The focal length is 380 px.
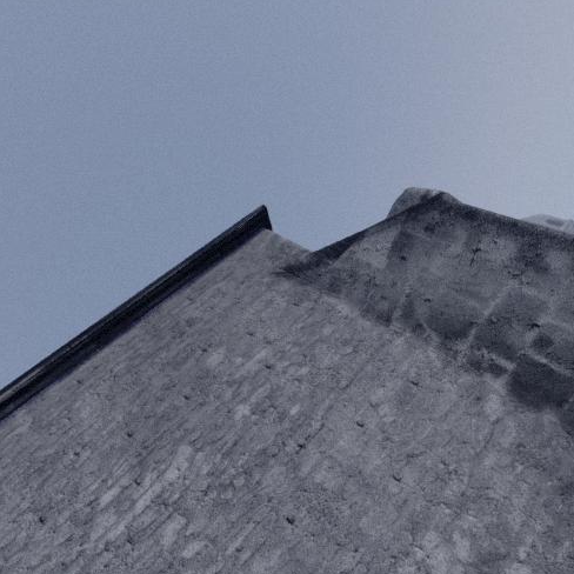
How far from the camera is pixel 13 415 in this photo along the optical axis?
164 inches

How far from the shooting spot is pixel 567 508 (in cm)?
260

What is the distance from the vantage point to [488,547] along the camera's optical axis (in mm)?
2526

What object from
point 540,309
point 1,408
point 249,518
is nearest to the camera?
point 249,518

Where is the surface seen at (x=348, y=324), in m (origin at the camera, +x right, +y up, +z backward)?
(0.68, -0.42, -4.13)

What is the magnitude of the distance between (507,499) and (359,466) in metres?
1.08

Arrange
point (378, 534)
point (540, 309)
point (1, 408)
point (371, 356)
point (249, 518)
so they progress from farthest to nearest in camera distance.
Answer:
1. point (1, 408)
2. point (371, 356)
3. point (540, 309)
4. point (249, 518)
5. point (378, 534)

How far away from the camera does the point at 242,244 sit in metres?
5.56

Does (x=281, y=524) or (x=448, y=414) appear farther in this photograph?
(x=448, y=414)

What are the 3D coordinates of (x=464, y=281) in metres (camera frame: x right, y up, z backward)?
(1.67, 0.04, -3.58)

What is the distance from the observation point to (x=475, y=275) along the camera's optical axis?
11.6 feet

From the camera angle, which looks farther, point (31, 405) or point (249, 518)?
point (31, 405)

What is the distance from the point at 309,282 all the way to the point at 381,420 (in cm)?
195

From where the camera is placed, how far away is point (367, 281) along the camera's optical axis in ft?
13.8

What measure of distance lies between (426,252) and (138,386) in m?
3.40

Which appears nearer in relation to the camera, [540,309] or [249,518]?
[249,518]

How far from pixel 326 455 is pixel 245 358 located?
4.55 ft

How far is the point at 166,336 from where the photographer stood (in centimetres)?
455

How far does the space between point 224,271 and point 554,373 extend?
12.6 feet

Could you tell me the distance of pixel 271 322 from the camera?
4.37m

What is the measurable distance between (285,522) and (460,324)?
234 centimetres

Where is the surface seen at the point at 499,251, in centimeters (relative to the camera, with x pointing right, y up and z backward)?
(190, 31, -342)

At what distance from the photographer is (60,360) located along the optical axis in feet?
14.5
